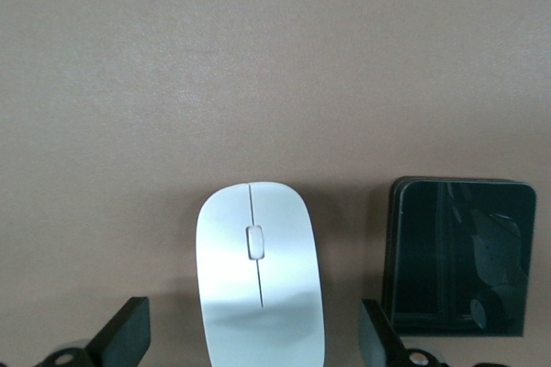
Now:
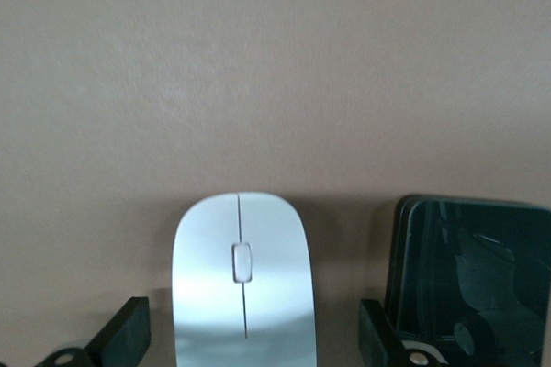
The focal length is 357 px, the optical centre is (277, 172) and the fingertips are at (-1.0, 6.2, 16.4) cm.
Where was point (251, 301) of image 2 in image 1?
[265, 277]
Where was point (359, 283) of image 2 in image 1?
[360, 258]
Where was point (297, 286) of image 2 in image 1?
[304, 263]
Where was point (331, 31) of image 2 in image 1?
[325, 34]
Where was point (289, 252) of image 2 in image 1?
[296, 234]
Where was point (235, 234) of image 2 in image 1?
[248, 219]
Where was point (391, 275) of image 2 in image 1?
[388, 250]
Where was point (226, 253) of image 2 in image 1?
[241, 235]
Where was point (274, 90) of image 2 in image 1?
[276, 90]
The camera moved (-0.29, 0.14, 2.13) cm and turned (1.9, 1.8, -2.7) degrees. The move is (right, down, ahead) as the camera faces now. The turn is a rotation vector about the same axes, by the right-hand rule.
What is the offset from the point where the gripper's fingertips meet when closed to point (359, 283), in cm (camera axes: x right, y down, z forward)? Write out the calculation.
Match in image 1: (360, 258)
Lens distortion: small
Without the rotation = (360, 258) rotated by (-1.9, -1.8, 2.7) degrees = (345, 274)
Shift in x = 345 - 359 = -14 px
Pixels from centre = 345 - 277 = 68 px
Depth = (focal length · move right - pixels from centre · move ahead) / shift = (357 · (-0.29) - 68 · 2.13) / (-14) = (-103.53 - 144.84) / (-14) = -248.37 / (-14) = 17.7 cm
Right of the camera = (x - centre x) · depth / focal length = (359 - 277) · 17.7 / 357 = 4.1 cm
Down from the camera = (y - centre y) · depth / focal length = (283 - 172) · 17.7 / 357 = 5.5 cm
Offset = (right, down, depth) - fingertips = (4.1, 5.5, 17.7) - (-1.0, 6.2, 16.4) = (5.1, -0.7, 1.3) cm
Between the fingers? no
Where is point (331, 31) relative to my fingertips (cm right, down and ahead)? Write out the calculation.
Match in image 1: (325, 34)
Lens distortion: small
Without the rotation = (325, 34) rotated by (-1.9, -1.8, 2.7) degrees = (319, 50)
Shift in y = 50 - 31 = 19 px
Pixels from centre = 50 - 172 = -122 px
Depth = (focal length · move down - pixels from centre · move ahead) / shift = (357 · 0.14 - (-122) · 2.13) / 19 = (49.98 - (-259.86)) / 19 = 309.84 / 19 = 16.3 cm
Right of the camera = (x - centre x) · depth / focal length = (331 - 277) · 16.3 / 357 = 2.5 cm
Down from the camera = (y - centre y) · depth / focal length = (31 - 172) · 16.3 / 357 = -6.4 cm
Offset = (right, down, depth) - fingertips = (2.5, -6.4, 16.3) - (-1.0, 6.2, 16.4) = (3.5, -12.6, -0.1) cm
Between the fingers? no
